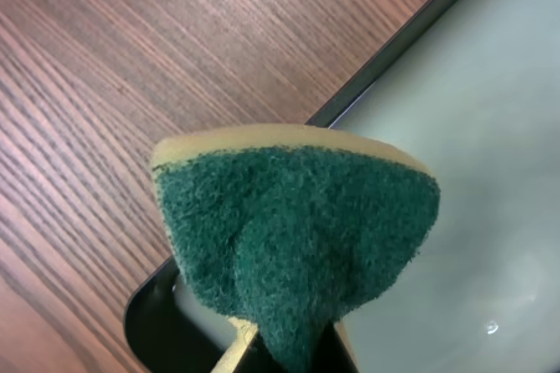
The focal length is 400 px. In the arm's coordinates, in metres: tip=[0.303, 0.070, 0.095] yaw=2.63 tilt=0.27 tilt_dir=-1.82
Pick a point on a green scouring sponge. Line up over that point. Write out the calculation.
Green scouring sponge: pixel (299, 204)
Where the gripper would land: (294, 344)
Offset right in the picture ~ 0.002 m
Offset up in the picture ~ 0.037 m
Picture right, in the arm's axes = (cos(yaw), sin(yaw)) = (cos(2.63), sin(2.63)) = (-0.872, 0.490)
Picture up, in the arm's axes = (-sin(yaw), cos(yaw)) = (-0.490, -0.872)
Move = offset right * picture right + offset up * picture up = 0.002 * (-0.872, 0.490) + 0.037 * (-0.490, -0.872) = (-0.020, -0.031) m
New position = tip + move = (0.303, 0.070) + (-0.020, -0.031) = (0.283, 0.039) m
Distance to move = sqrt((-0.020)**2 + (-0.031)**2) = 0.037 m
Lined up before the move (within 0.02 m)? 0.037 >= 0.02, so no
